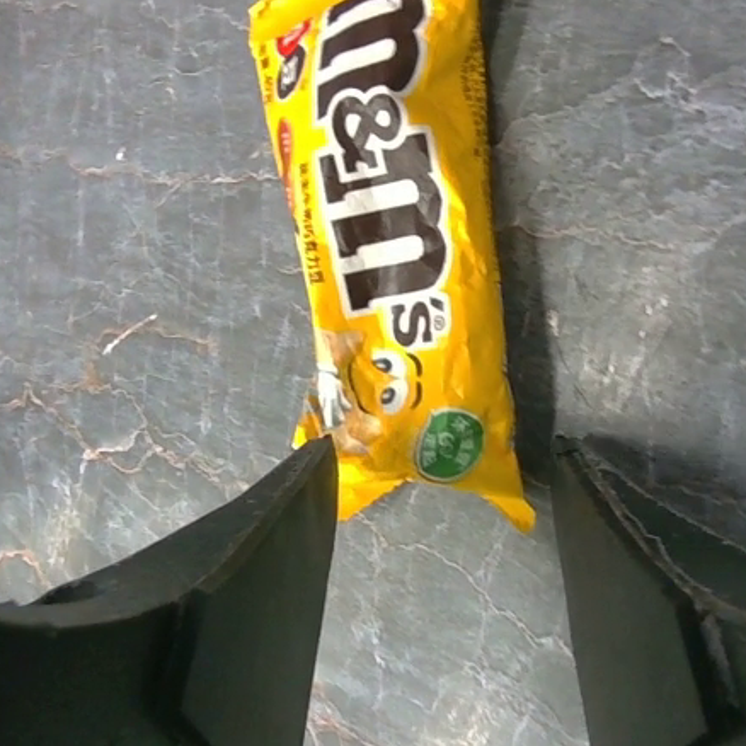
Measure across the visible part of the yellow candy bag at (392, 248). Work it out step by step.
Physical size: about 4.2 cm
Edge pixels: (301, 258), (493, 239)
Apparent size = sqrt((493 - 301)^2 + (258 - 239)^2) = 193 px
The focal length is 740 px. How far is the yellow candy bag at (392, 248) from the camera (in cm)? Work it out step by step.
Depth = focal length * physical size / apparent size = 740 * 4.2 / 193 = 16.1 cm
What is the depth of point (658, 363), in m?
0.142
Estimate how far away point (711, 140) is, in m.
0.134
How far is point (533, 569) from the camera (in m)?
0.160
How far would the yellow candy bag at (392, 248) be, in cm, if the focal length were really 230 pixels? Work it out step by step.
Depth = focal length * physical size / apparent size = 230 * 4.2 / 193 = 5.0 cm
